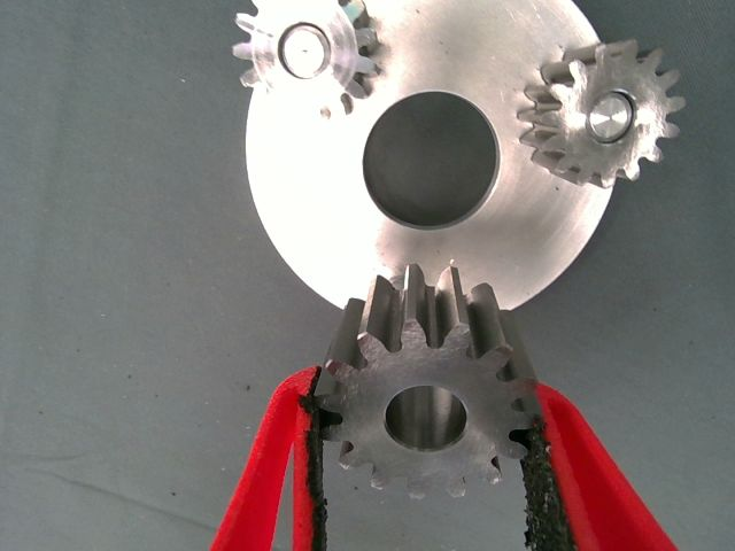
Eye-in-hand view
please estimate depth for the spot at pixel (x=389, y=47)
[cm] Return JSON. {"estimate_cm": 14.8}
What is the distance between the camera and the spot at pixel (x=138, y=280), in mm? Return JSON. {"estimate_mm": 189}
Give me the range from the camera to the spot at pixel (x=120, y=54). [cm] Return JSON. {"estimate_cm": 15.6}
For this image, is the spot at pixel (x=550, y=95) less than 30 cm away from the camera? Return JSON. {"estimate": true}
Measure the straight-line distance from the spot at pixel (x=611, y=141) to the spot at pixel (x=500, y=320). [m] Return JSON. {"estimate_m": 0.082}
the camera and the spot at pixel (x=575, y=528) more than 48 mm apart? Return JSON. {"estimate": true}
